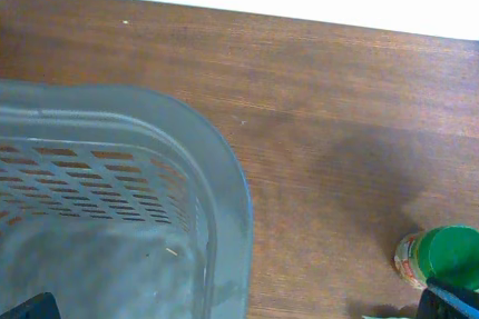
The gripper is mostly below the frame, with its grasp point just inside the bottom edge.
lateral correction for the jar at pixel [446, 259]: Right
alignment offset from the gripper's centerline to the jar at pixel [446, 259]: Right 20.2 centimetres / down 14.9 centimetres
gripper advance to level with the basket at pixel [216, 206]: 7.5 centimetres
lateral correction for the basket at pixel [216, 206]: Left
